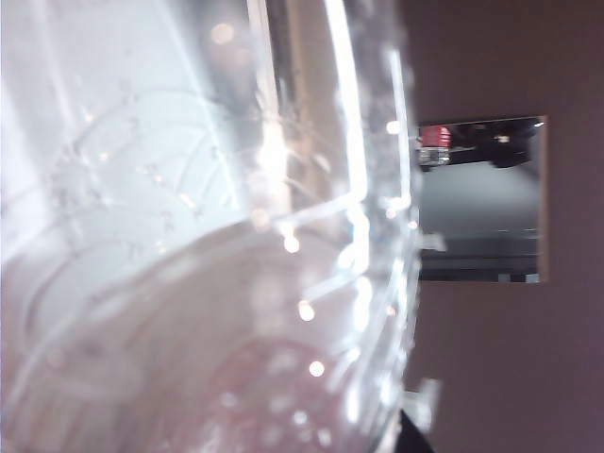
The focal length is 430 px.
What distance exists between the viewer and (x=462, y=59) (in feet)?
1.61

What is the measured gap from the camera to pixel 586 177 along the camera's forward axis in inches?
18.80

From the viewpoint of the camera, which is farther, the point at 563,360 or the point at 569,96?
the point at 563,360

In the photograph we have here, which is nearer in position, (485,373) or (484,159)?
(484,159)

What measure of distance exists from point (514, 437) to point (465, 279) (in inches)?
9.39

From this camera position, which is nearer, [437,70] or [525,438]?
[437,70]

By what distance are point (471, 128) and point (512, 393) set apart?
354mm

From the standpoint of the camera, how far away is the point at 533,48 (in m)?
0.46

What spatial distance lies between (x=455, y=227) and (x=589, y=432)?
12.52 inches

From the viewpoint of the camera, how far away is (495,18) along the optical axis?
1.538 feet

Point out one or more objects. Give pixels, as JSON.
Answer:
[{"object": "blurred clear bottle", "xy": [208, 236]}]

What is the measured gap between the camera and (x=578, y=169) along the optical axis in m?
0.48

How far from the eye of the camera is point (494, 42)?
1.561 ft

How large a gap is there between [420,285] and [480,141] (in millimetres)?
203

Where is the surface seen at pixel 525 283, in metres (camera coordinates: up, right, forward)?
(-0.072, 0.268, 0.531)

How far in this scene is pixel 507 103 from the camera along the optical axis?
0.49 meters

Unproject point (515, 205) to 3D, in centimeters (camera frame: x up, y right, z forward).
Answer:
(2.3, 24.5, 50.8)

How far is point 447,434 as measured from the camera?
0.63 metres
